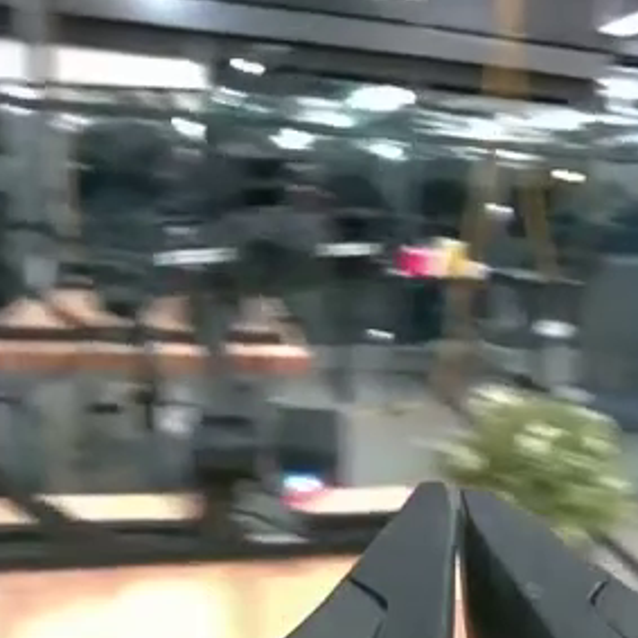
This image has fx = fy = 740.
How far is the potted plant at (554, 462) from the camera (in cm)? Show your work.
True size: about 16.8 cm
Edge pixels: (469, 419), (633, 503)
Size in pixels = sqrt((633 - 469)^2 + (503 - 419)^2) = 184 px
Depth = focal length * true size / size in pixels = 740 * 16.8 / 184 = 67.6 cm
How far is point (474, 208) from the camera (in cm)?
501.0
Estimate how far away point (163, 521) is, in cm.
83.0
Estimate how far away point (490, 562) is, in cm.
8.4
